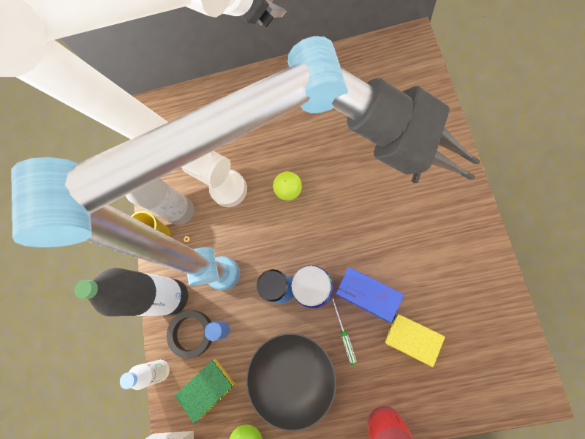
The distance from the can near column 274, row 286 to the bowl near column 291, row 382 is 233mm.
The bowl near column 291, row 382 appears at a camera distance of 798mm.
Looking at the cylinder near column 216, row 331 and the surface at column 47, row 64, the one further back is the cylinder near column 216, row 331.
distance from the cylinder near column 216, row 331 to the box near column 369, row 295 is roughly 340mm
